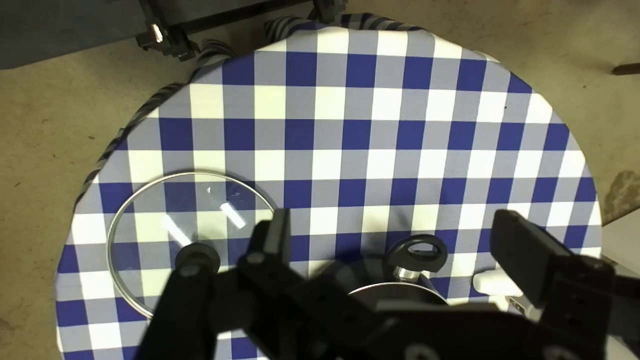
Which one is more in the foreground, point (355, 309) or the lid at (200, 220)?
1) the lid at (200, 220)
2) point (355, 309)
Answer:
2) point (355, 309)
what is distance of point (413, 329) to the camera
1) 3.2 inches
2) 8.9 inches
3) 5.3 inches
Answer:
1) 3.2 inches
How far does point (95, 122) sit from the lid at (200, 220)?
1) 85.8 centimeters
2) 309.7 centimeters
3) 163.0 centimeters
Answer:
1) 85.8 centimeters
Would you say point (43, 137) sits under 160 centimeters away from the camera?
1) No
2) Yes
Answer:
2) Yes
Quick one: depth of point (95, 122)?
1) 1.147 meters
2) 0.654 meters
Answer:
1) 1.147 meters
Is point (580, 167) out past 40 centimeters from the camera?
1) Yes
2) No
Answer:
1) Yes
